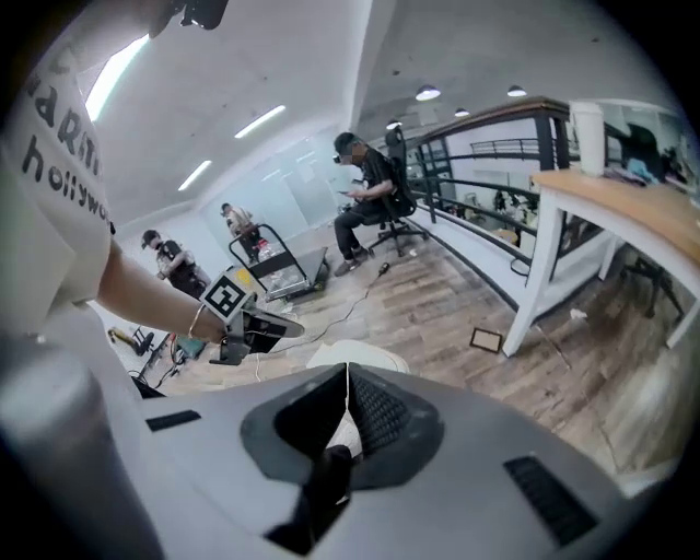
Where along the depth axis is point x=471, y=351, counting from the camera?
0.68 m.
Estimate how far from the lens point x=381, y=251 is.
1.88 m.
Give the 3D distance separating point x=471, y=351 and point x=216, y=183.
6.55 m.
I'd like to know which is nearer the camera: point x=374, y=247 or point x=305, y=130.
Point x=374, y=247.
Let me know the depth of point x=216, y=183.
3.79 m.
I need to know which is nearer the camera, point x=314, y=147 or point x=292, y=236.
Point x=314, y=147.
